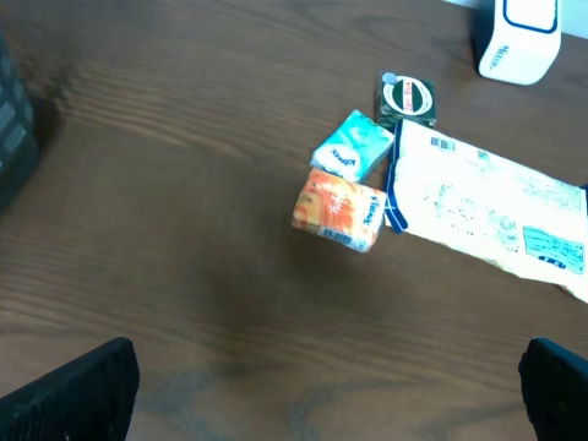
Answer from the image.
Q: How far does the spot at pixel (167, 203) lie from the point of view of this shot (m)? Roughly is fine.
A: 0.36 meters.
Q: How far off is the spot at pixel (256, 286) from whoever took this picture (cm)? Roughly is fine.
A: 33 centimeters.
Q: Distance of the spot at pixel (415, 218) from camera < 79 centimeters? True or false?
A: True.
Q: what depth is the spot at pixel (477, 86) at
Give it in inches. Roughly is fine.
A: 19 inches.
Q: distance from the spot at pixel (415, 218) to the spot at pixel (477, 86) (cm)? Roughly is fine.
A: 25 centimeters.
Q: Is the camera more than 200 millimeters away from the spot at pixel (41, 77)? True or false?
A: True.
